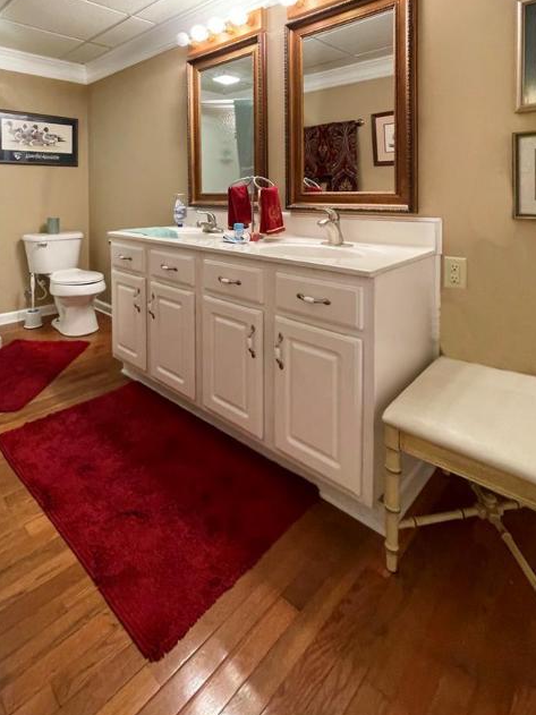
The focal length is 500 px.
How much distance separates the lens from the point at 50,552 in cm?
155

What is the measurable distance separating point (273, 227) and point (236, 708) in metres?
1.88

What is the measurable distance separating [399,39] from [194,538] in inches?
77.7

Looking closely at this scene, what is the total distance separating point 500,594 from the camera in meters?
1.42

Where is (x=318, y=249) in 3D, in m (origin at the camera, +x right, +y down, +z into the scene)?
(0.21, -0.45, 2.10)

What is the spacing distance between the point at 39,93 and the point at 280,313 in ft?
11.2

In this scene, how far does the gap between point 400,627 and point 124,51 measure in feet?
12.7

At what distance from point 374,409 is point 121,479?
1033 millimetres

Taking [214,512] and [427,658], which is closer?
[427,658]

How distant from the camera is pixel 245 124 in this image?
2625 millimetres

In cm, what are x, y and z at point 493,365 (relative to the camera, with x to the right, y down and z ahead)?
(83, 3, 186)

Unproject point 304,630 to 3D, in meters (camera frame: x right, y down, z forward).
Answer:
(0.09, 0.72, 1.30)

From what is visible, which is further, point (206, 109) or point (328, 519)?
point (206, 109)

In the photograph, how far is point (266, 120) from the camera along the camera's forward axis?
2.50m

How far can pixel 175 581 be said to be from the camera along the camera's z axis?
1443mm

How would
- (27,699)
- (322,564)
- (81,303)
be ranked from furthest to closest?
(81,303), (322,564), (27,699)

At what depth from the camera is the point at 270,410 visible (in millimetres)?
1915

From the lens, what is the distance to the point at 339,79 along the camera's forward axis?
2.17 meters

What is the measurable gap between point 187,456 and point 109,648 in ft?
3.15

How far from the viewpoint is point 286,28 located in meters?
2.32

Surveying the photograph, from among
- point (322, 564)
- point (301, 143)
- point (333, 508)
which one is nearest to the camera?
point (322, 564)

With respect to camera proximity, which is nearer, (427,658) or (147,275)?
(427,658)

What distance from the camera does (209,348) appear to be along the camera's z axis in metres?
2.18
